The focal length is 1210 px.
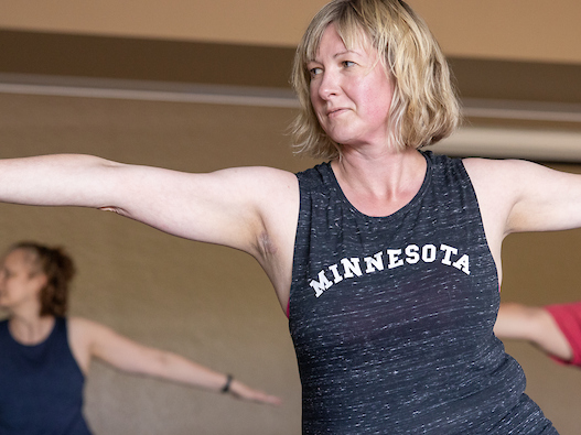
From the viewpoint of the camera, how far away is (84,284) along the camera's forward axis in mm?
5304

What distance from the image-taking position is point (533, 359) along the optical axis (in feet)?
19.0

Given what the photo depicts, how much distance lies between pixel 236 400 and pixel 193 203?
12.3 ft

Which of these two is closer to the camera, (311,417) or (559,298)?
(311,417)

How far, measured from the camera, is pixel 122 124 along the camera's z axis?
217 inches

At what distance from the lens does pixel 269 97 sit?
575 centimetres

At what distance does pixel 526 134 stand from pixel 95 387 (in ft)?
7.24

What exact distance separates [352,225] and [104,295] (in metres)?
3.67

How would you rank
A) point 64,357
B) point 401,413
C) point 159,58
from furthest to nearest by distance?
1. point 159,58
2. point 64,357
3. point 401,413

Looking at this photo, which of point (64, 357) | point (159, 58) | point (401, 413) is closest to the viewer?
point (401, 413)

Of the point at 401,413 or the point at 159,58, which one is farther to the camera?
the point at 159,58

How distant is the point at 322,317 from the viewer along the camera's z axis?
1.72m

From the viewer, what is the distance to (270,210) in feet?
5.92

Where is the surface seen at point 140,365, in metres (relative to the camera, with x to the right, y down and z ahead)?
(-0.51, 0.50, 4.05)

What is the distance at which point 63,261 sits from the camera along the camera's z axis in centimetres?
399

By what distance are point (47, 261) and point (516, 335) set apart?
5.05 feet

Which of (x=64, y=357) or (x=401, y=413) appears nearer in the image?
(x=401, y=413)

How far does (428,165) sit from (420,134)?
0.05m

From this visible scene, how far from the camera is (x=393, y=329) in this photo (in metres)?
1.71

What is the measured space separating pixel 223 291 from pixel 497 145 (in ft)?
4.51

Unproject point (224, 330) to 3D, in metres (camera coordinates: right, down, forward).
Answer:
(-0.30, 0.51, 5.46)

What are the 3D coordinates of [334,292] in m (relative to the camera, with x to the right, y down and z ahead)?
(0.06, 0.11, 1.72)

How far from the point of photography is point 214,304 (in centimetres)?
546
